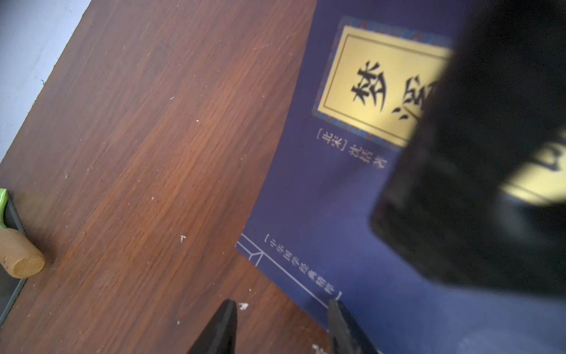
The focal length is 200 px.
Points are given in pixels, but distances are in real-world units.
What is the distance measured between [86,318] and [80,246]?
61mm

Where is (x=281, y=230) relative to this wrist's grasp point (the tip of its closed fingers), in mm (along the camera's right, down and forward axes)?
(-1, -25, 23)

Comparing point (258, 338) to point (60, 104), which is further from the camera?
point (60, 104)

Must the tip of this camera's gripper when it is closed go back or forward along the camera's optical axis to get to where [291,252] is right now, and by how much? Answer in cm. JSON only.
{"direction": "forward", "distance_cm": 1.9}

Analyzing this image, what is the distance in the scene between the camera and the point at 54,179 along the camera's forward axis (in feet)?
0.743

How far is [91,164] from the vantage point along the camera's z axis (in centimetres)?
20.4

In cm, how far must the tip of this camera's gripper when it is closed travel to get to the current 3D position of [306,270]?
2.0

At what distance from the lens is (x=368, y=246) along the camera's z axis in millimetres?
98

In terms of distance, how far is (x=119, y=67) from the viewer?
0.218 meters

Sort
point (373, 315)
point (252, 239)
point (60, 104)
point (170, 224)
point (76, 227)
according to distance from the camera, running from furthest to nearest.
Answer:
point (60, 104), point (76, 227), point (170, 224), point (252, 239), point (373, 315)

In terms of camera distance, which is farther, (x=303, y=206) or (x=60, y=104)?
(x=60, y=104)

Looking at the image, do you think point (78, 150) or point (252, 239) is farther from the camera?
point (78, 150)

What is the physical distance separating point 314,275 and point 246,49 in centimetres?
15.8

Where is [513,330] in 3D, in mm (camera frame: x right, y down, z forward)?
(90, 52, 76)

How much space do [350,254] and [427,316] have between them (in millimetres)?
39

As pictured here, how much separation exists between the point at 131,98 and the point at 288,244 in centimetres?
20.9

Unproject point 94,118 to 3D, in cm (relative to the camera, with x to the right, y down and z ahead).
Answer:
(-20.8, -6.9, 21.8)

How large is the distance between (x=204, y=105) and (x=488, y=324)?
20.1 centimetres

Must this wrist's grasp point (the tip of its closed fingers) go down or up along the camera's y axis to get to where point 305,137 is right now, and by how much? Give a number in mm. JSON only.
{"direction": "up", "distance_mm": 77}

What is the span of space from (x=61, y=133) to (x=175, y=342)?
0.273 m

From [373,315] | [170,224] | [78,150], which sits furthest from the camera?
[78,150]

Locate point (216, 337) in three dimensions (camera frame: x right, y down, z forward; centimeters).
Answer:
(-2.3, 5.0, 6.9)

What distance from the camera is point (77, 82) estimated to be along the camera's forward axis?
24.9cm

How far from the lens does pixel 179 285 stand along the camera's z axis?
0.455 feet

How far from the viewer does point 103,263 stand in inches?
6.75

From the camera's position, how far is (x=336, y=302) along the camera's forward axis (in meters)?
0.088

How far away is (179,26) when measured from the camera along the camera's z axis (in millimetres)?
191
